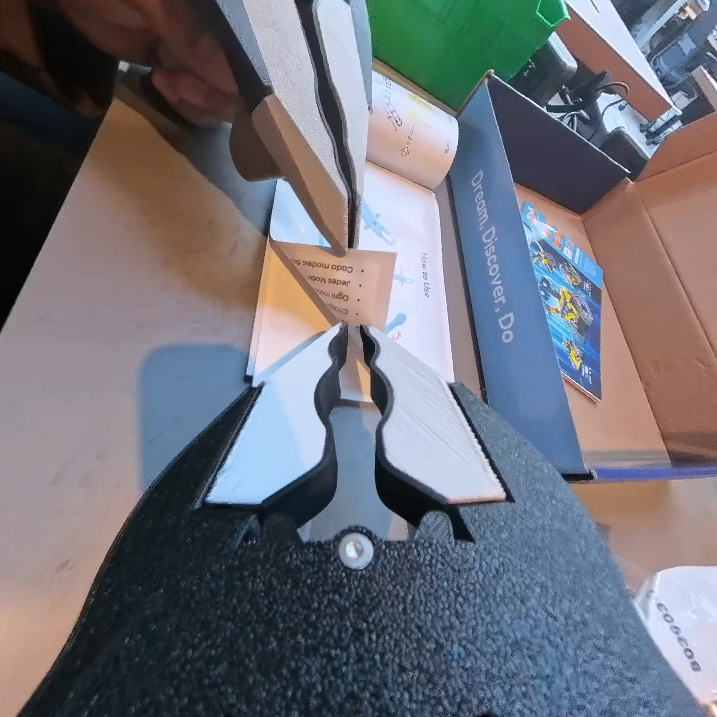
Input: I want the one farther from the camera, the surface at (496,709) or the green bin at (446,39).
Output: the green bin at (446,39)
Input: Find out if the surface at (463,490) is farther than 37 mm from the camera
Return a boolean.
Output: true
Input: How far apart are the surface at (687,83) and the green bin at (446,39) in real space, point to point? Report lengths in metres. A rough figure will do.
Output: 5.27 m
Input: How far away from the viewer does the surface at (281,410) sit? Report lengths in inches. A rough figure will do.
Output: 3 in
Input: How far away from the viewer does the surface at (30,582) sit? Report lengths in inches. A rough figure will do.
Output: 4 in
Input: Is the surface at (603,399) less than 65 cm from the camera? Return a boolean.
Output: true
